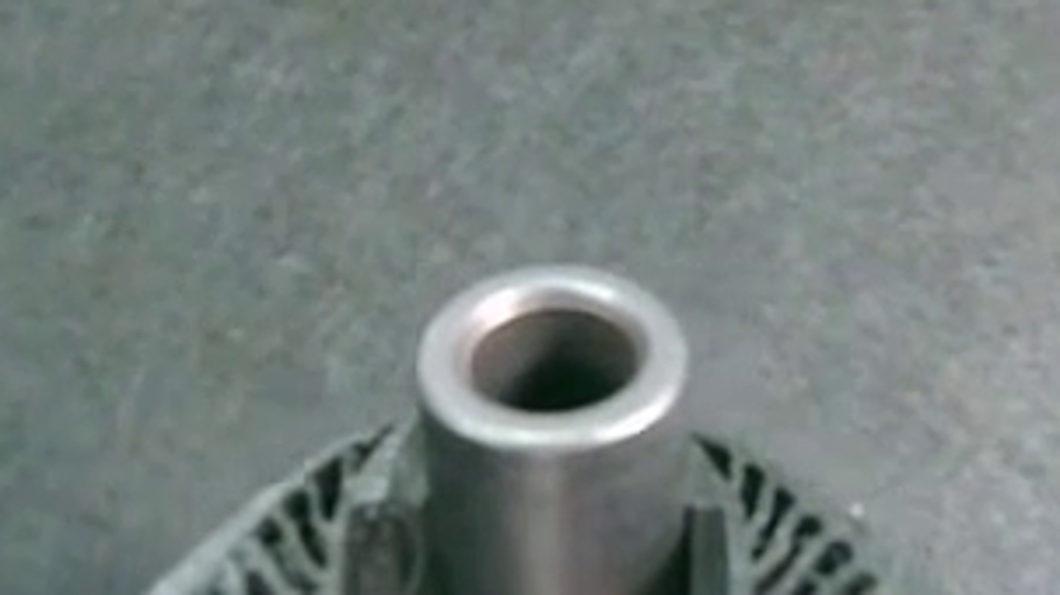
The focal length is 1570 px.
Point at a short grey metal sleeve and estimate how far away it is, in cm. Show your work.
Position in the image: (554, 593)
Edge pixels: (428, 519), (683, 519)
Apparent size = 683 - 428 = 255 px
Real size ≈ 1.9 cm
Depth = focal length · real size / apparent size = 1570 · 1.9 / 255 = 11.7 cm
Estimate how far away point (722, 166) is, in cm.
19.4
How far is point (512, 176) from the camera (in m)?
0.186
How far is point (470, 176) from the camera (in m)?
0.184
